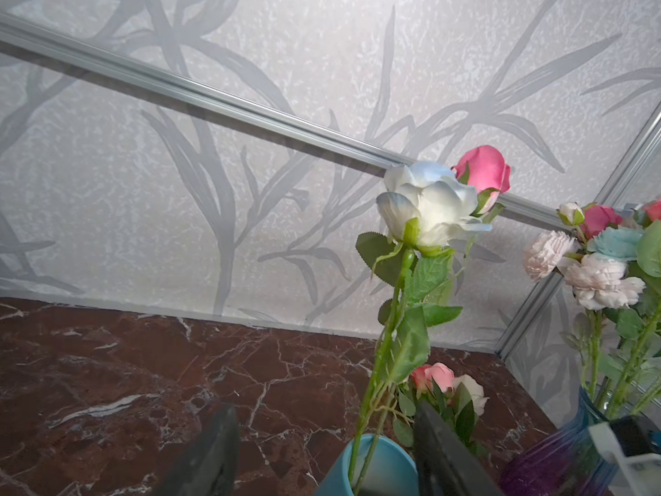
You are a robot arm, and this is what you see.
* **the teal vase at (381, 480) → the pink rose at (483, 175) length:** 26.4cm
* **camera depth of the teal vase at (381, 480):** 26.7cm
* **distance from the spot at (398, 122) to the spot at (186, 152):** 37.9cm
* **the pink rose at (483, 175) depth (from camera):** 27.2cm
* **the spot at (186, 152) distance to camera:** 50.7cm
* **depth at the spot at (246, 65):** 47.3cm
